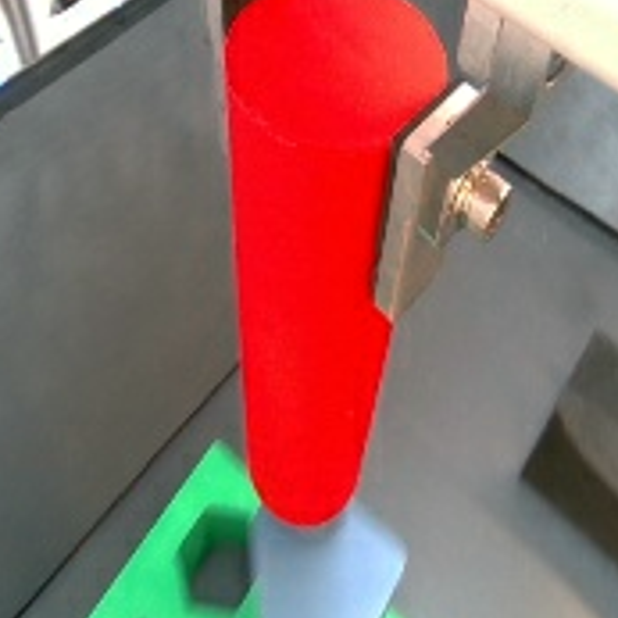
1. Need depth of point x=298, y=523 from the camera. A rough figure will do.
That's 0.24 m.
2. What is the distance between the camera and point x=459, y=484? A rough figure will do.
The depth is 0.42 m.
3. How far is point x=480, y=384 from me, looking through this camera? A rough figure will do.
It's roughly 0.47 m from the lens.
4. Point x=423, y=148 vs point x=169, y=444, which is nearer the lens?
It's point x=423, y=148.
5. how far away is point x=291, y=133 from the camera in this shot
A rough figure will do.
Point x=291, y=133 sits about 0.12 m away.
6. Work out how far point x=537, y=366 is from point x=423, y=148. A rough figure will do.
It's about 0.41 m.
